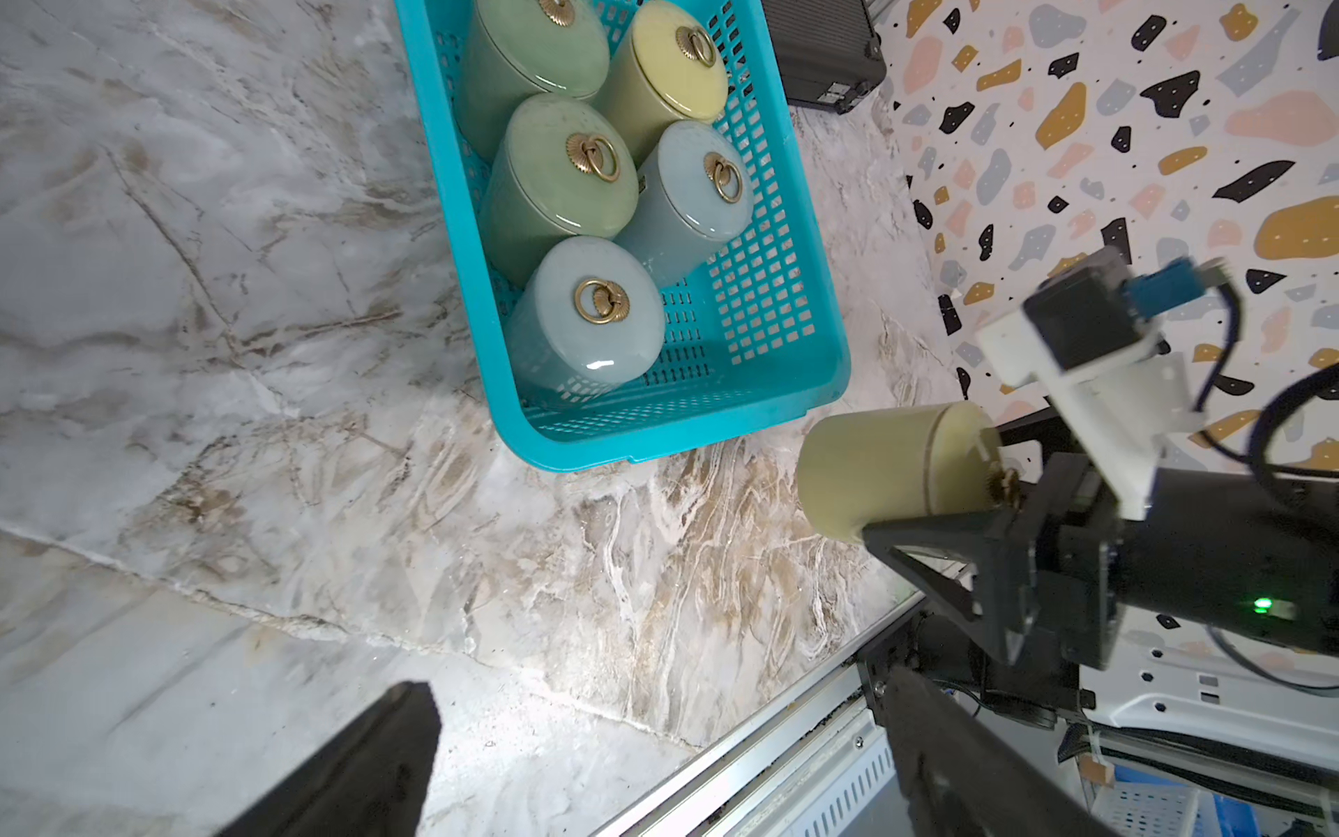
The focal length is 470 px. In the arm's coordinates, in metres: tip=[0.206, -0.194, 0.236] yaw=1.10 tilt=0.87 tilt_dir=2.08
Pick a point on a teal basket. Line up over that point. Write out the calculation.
Teal basket: pixel (755, 358)
Going straight down, the gripper lands at: (454, 600)
Error right in the image ≈ 0.209 m
Error up in the image ≈ 0.170 m
Image right, in the arm's axes = (cos(yaw), sin(yaw)) = (cos(1.10), sin(1.10)) = (0.454, 0.891)
Image up, in the arm's axes = (-sin(yaw), cos(yaw)) = (-0.891, 0.454)
Move = error right · image right + error up · image up = 0.209 · (0.454, 0.891) + 0.170 · (-0.891, 0.454) = (-0.057, 0.263) m
Target = tip + move = (0.206, -0.194) + (-0.057, 0.263) = (0.149, 0.069) m
Distance to move = √((-0.057)² + 0.263²) = 0.269 m
Lined up to begin with (within 0.02 m)? 0.269 ≥ 0.02, so no
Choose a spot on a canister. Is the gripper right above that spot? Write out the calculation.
Canister: pixel (560, 190)
Going straight down, the gripper lands at: (454, 600)
Error right in the image ≈ 0.018 m
Error up in the image ≈ 0.203 m
Image right, in the arm's axes = (cos(yaw), sin(yaw)) = (cos(1.10), sin(1.10)) = (0.454, 0.891)
Image up, in the arm's axes = (-sin(yaw), cos(yaw)) = (-0.891, 0.454)
Move = error right · image right + error up · image up = 0.018 · (0.454, 0.891) + 0.203 · (-0.891, 0.454) = (-0.173, 0.108) m
Target = tip + move = (0.206, -0.194) + (-0.173, 0.108) = (0.033, -0.086) m
Distance to move = √((-0.173)² + 0.108²) = 0.204 m
Lined up (within 0.02 m)? 0.204 ≥ 0.02, so no
